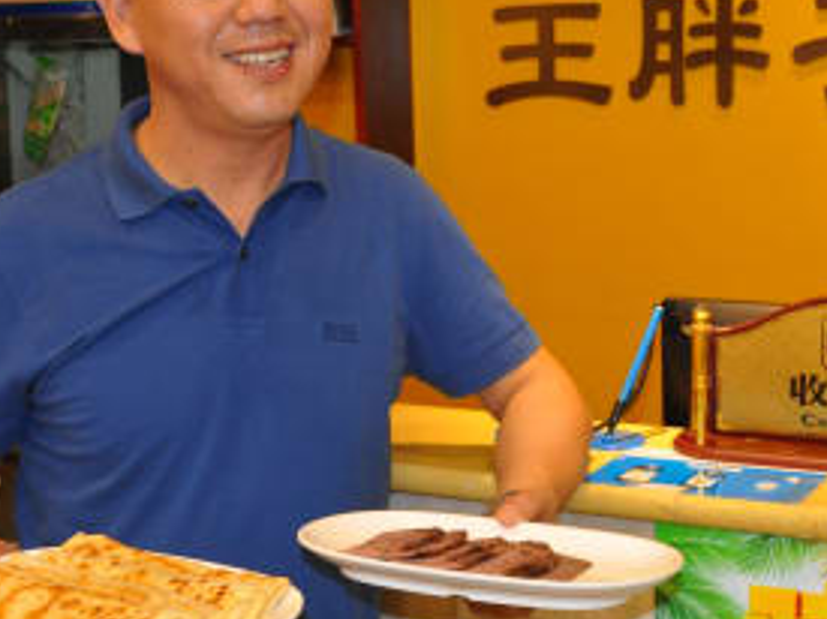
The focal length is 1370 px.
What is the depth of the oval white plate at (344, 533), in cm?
133.4
